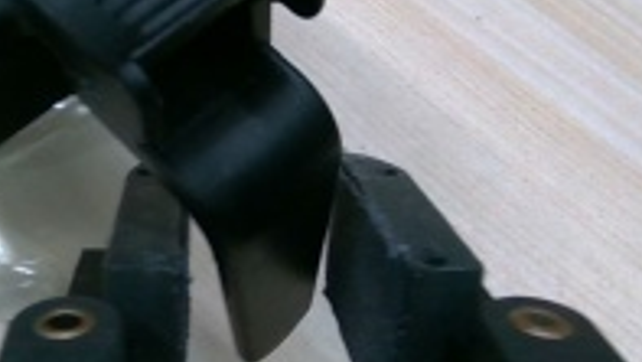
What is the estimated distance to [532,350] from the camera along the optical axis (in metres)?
0.070

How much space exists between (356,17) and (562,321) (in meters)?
0.113

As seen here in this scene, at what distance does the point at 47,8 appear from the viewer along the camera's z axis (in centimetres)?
6.8

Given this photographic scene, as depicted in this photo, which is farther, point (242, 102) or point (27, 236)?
point (27, 236)

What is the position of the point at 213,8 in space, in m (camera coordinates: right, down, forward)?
(-0.011, -0.018, 0.072)

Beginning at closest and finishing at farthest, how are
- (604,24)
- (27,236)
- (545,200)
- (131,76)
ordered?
(131,76)
(27,236)
(545,200)
(604,24)

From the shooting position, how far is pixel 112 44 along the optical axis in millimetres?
68

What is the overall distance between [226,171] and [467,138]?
0.096 metres

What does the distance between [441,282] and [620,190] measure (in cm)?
10.5

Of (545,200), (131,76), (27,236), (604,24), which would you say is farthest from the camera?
(604,24)

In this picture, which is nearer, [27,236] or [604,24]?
[27,236]

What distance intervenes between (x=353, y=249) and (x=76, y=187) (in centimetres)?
7.7

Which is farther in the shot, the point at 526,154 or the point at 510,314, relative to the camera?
the point at 526,154

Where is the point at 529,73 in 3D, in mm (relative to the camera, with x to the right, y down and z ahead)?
(48, -25, 176)

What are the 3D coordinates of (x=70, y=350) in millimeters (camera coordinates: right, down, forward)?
(-23, 16, 62)

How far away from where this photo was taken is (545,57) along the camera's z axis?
17.9 cm

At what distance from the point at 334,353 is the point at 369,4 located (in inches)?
3.35

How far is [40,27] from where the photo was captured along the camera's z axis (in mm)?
71

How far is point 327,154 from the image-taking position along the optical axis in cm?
8.6

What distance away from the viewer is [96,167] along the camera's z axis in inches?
5.74

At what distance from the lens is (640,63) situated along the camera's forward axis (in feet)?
0.598

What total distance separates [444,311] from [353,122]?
90 mm

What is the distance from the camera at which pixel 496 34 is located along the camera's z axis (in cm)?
17.9
